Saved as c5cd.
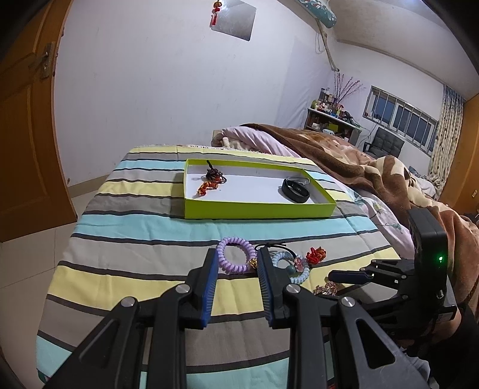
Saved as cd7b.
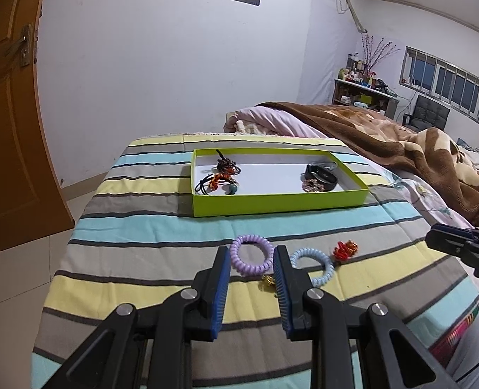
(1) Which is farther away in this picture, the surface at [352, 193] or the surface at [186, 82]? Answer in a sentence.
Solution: I think the surface at [186, 82].
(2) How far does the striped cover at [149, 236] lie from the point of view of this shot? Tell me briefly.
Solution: 244 millimeters, roughly.
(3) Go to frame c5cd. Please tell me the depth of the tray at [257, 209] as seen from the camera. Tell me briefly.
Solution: About 279 millimeters from the camera.
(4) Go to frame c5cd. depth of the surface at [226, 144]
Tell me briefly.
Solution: Somewhere near 797 millimeters.
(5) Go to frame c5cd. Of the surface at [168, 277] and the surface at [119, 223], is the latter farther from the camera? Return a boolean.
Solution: True
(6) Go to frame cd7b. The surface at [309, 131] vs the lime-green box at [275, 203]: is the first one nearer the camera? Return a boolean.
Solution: False
